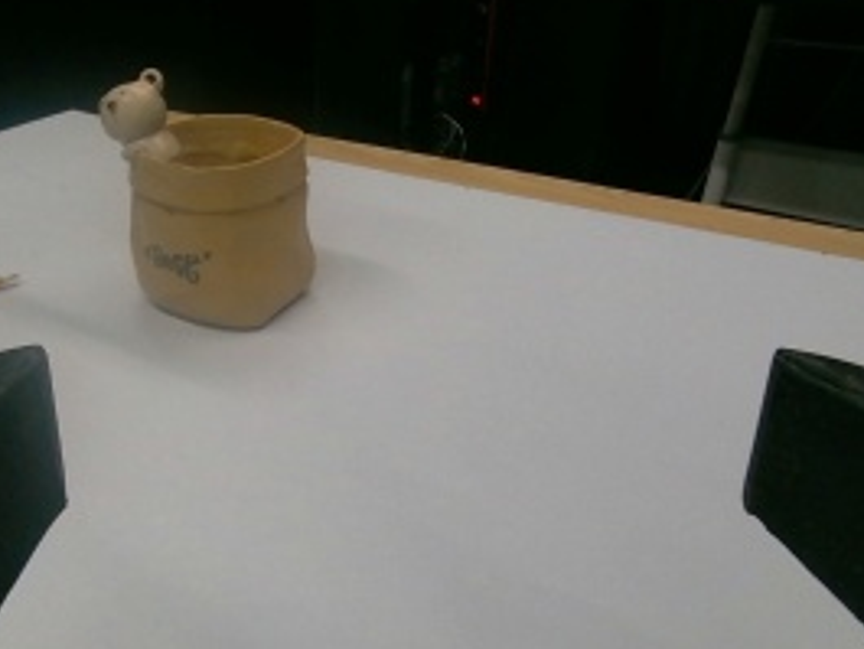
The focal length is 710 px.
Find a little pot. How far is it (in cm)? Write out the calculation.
Location: (223, 223)
Endpoints: (132, 215), (307, 175)
Span in the image = sqrt((307 - 132)^2 + (215 - 175)^2) = 180 px
Actual span ≈ 7.8 cm
Depth = focal length * actual span / span in the image = 710 * 7.8 / 180 = 30.8 cm
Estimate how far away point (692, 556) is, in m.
0.205
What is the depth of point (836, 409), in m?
0.077
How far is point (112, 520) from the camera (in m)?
0.226
